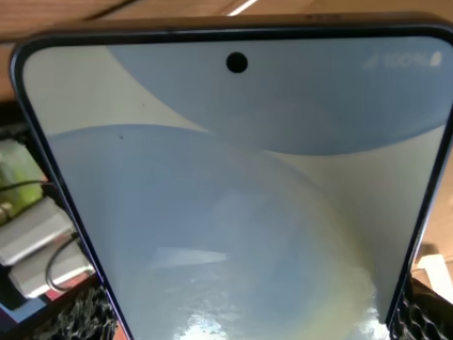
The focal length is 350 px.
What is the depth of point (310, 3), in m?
0.792
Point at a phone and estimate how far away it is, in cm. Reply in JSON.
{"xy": [246, 135], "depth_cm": 6.6}
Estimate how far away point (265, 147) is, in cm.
6.8
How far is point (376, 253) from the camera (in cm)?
8.2
